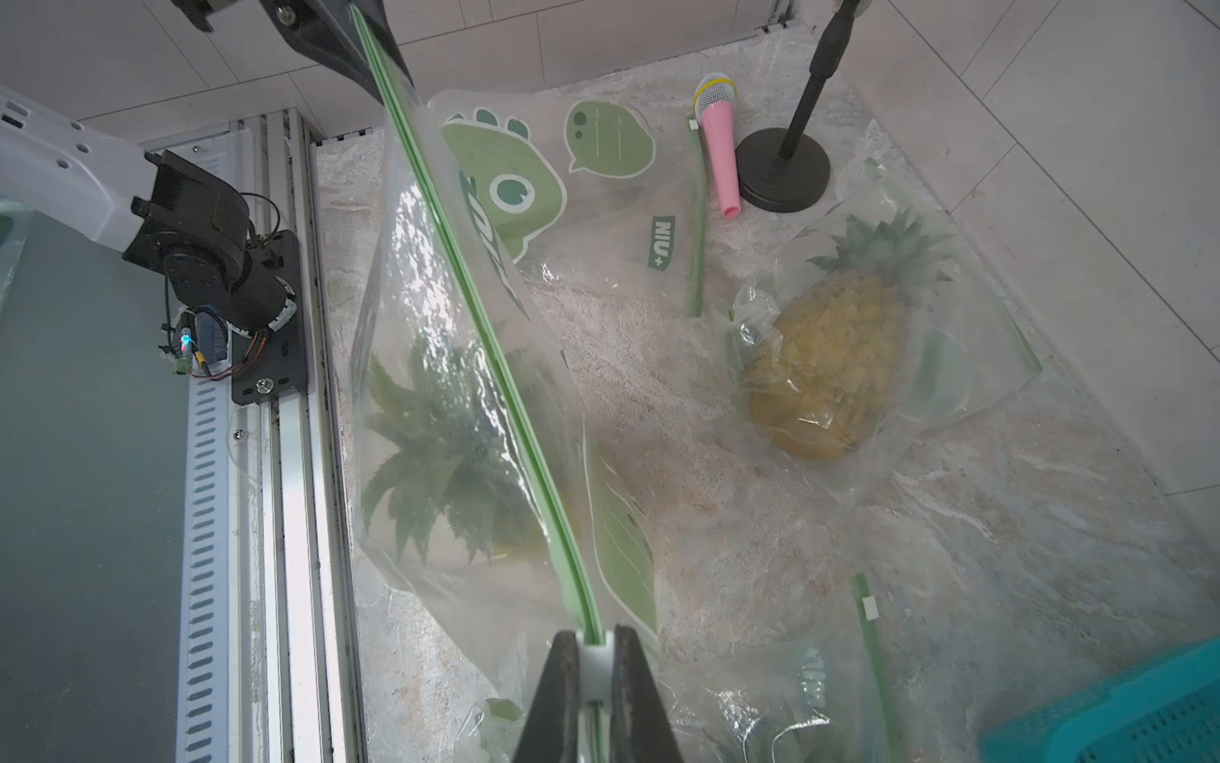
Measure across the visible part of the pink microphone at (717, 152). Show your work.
True size ≈ 15.2 cm
Edge pixels: (714, 73), (719, 204)
Size in pixels = √((719 - 714)² + (204 - 73)²) = 131 px
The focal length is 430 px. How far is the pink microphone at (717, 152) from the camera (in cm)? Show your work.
Distance from the camera = focal length · true size / size in pixels = 430 · 15.2 / 131 = 49.9 cm
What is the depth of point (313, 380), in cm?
44.7
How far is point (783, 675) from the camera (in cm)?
34.3
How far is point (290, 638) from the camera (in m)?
0.362
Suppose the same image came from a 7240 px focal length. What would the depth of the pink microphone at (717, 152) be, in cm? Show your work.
Distance from the camera = focal length · true size / size in pixels = 7240 · 15.2 / 131 = 840.1 cm
